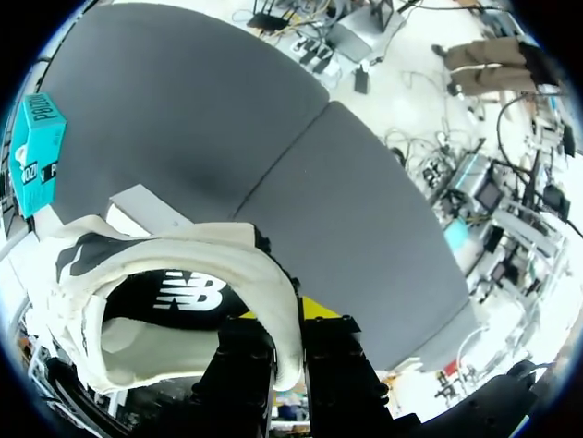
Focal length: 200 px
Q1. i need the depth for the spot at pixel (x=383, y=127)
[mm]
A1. 1033

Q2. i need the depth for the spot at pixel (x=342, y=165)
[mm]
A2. 351

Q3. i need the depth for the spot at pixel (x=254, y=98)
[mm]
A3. 290

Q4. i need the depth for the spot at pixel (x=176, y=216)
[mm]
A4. 333

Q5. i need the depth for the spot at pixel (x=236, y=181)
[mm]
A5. 342

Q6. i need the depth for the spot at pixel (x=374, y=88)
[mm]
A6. 930

